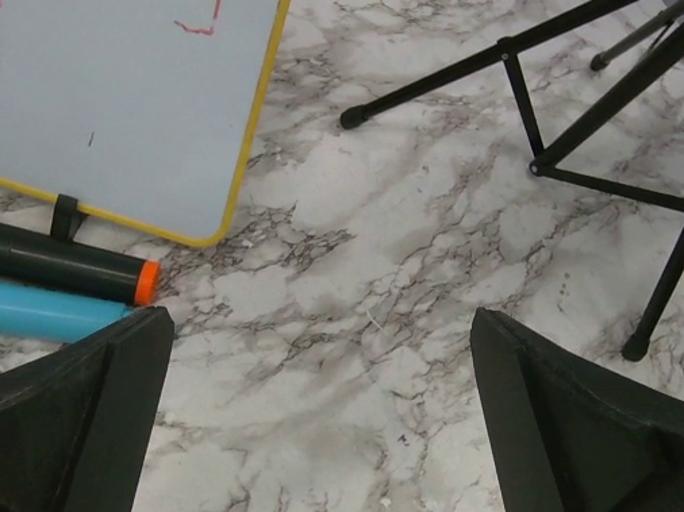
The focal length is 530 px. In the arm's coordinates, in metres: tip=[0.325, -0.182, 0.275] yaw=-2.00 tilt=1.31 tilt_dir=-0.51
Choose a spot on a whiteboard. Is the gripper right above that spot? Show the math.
Whiteboard: pixel (91, 60)
Spot straight below the gripper: (240, 425)
Error right in the image ≈ -0.118 m
Error up in the image ≈ 0.203 m
Image right, in the arm's axes = (cos(yaw), sin(yaw)) = (cos(-2.00), sin(-2.00)) = (-0.416, -0.909)
Image up, in the arm's axes = (-sin(yaw), cos(yaw)) = (0.909, -0.416)
Move = error right * image right + error up * image up = -0.118 * (-0.416, -0.909) + 0.203 * (0.909, -0.416) = (0.234, 0.023) m
New position = tip + move = (0.325, -0.182) + (0.234, 0.023) = (0.559, -0.159) m
Length of the move = sqrt(0.234^2 + 0.023^2) = 0.235 m
Lined up (within 0.02 m)? 0.235 >= 0.02, so no
